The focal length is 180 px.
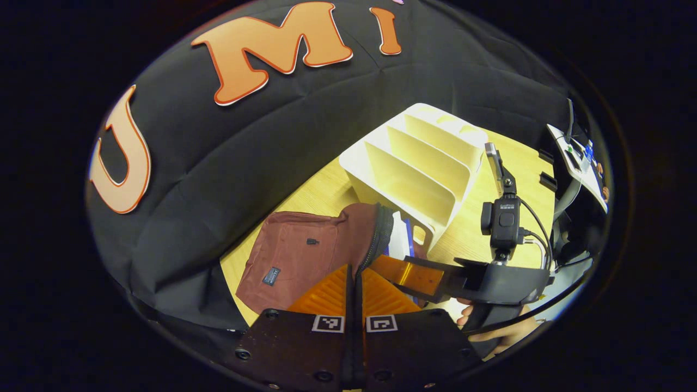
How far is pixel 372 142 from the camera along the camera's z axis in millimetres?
399

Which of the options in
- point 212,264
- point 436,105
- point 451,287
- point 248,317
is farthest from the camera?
point 436,105

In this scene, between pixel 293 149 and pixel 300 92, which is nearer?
pixel 300 92

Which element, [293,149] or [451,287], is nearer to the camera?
[451,287]

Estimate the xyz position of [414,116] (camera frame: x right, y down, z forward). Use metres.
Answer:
(0.186, -0.265, 0.414)

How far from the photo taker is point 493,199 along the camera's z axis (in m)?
0.385

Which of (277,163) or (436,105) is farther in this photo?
(436,105)

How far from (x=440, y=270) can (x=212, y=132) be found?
46.0cm

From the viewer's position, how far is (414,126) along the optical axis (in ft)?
1.425

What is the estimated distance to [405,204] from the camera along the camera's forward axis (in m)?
0.446

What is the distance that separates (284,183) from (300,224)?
7.43 inches

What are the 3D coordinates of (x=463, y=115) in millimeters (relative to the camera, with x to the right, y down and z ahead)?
(817, -674, 891)

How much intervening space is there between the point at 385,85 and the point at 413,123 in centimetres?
28.2

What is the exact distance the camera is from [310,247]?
0.377m

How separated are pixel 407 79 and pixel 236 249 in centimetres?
106.9

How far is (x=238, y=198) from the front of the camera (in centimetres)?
41.2

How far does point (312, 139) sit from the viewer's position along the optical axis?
488 mm

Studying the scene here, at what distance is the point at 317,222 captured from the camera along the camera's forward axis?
1.335 ft

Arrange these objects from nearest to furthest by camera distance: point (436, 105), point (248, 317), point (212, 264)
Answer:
point (248, 317), point (212, 264), point (436, 105)

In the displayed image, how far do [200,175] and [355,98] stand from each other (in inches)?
20.73

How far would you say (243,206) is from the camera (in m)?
0.441

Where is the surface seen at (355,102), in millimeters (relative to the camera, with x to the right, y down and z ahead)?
(26, -373, 505)

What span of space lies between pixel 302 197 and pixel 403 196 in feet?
1.091
